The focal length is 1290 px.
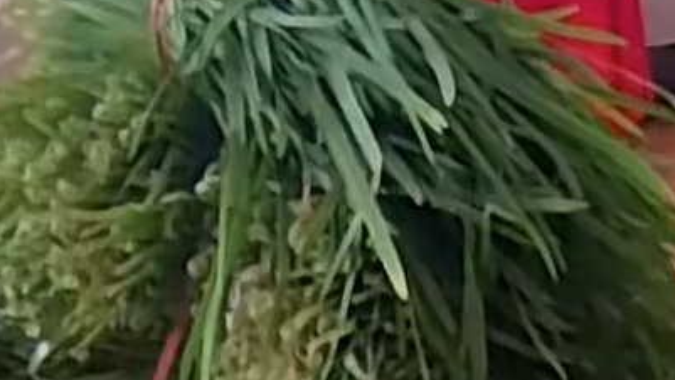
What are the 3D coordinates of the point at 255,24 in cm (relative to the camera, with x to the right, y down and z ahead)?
(-3.7, -7.4, 57.4)

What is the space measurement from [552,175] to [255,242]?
0.13 meters

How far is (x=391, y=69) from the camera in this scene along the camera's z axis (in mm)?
528

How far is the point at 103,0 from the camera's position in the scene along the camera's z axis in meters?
0.65

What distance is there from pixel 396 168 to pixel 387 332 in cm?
7.0

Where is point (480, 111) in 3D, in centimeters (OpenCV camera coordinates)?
(6.0, -3.3, 54.9)

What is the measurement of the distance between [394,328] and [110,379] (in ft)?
0.74

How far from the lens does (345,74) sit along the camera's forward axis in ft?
1.78

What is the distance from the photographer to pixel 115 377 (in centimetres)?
70.8

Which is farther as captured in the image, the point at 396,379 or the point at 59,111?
the point at 59,111

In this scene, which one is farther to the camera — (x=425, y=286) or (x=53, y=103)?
(x=53, y=103)

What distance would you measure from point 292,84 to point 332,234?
0.226 feet

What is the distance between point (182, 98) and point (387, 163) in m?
0.13

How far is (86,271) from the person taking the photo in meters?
0.60

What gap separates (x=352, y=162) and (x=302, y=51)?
0.06m

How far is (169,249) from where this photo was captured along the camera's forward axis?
60.5cm

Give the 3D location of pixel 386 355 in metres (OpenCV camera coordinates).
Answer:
(0.021, 0.071, 0.550)

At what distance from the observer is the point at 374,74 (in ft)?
1.74

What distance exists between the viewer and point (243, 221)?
561 millimetres

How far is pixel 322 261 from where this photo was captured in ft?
1.79
